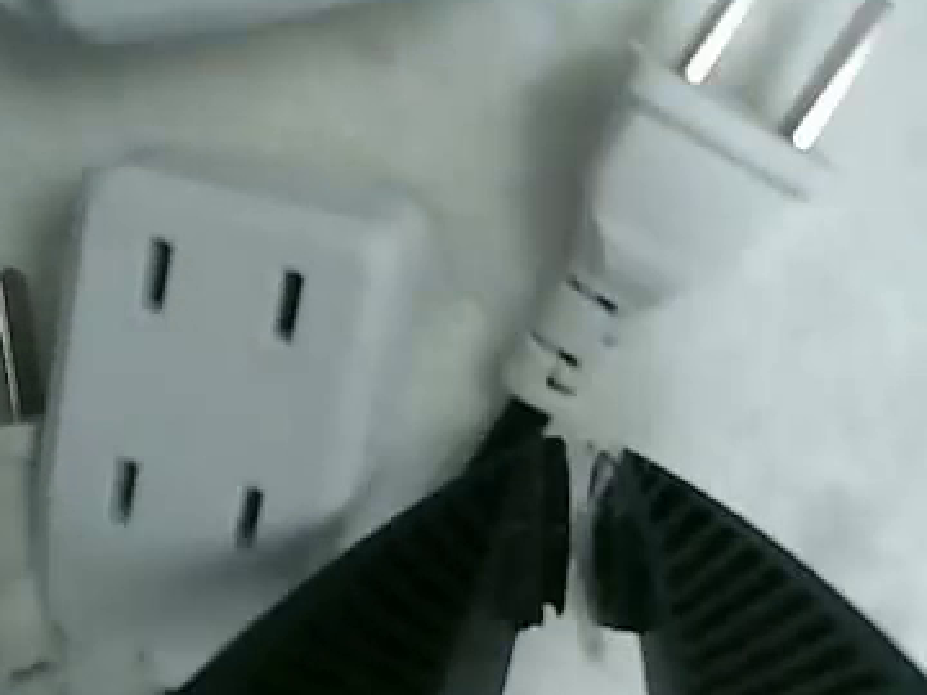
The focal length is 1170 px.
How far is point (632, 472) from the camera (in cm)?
12.1
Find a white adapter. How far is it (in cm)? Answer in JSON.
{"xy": [243, 312], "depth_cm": 11.1}
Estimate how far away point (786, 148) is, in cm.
11.3
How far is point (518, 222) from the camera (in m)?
0.124
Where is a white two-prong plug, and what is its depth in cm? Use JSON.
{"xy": [696, 176], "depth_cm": 11.4}
